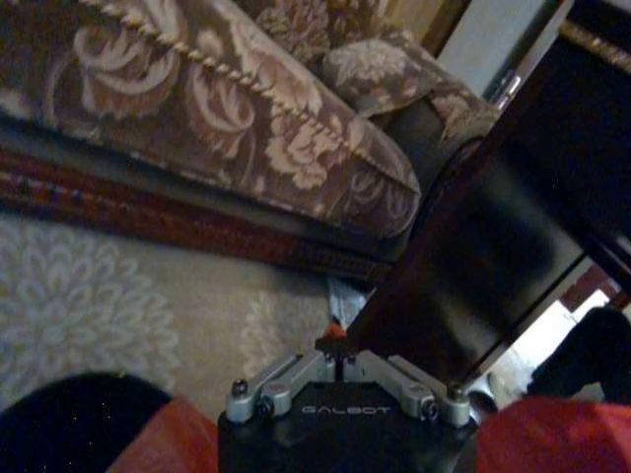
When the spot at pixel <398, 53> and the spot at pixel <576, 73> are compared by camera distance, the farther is the spot at pixel <398, 53>.
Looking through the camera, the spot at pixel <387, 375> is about 14.5 cm away.
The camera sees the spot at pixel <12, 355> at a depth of 52.2 cm.
